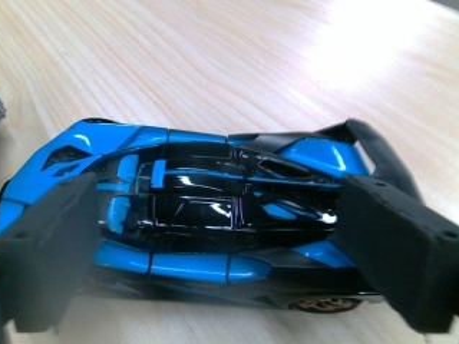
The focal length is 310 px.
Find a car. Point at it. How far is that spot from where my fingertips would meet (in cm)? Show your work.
Where the fingertips would meet: at (215, 189), depth ≈ 11.2 cm
Car: at (217, 202), depth ≈ 10.1 cm
Ahead = object depth - fingertip depth = 10.1 - 11.2 = -1.1 cm
Right of the fingertips ≈ 0.0 cm
Down from the fingertips ≈ 0.3 cm
Total distance = sqrt(ahead^2 + right^2 + down^2) = sqrt((-1.1)^2 + 0.0^2 + 0.3^2) = 1.1 cm
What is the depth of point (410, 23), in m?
0.244
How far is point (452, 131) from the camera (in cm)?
17.1
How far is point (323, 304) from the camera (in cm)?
10.3
